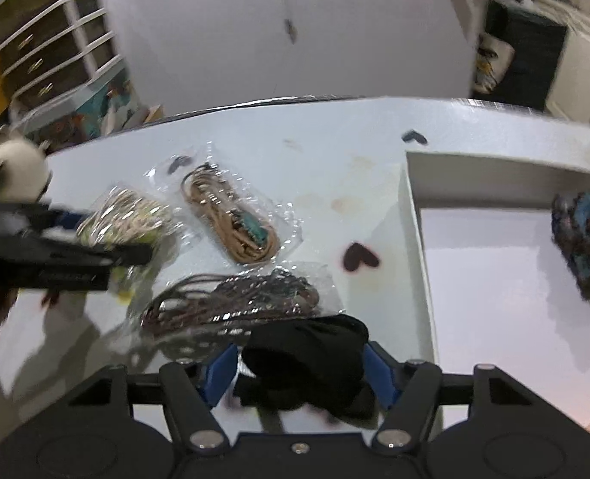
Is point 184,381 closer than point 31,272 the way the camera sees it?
Yes

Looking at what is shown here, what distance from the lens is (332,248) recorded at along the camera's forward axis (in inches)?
9.51

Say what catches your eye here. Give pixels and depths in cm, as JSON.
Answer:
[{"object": "black cloth", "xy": [309, 361], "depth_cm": 14.9}]

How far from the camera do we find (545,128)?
0.329 metres

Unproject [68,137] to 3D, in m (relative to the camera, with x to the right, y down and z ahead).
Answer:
(-0.647, -0.308, 0.715)

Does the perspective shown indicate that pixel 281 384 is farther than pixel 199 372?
Yes

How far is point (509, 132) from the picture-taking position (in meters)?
0.323

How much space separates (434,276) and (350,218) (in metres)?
0.084

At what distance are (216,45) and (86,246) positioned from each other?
92.6 cm

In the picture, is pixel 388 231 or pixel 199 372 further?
pixel 388 231

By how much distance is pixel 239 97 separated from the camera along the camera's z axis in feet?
3.273

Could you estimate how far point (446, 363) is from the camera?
0.173 m

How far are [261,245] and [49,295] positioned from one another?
228 mm

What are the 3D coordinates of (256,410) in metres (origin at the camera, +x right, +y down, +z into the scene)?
(-0.024, 0.103, 0.173)

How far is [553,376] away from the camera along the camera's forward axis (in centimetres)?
15.0

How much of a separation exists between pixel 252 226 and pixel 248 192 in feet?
0.181

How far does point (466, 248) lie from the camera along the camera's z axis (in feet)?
0.734

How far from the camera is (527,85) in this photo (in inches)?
34.25
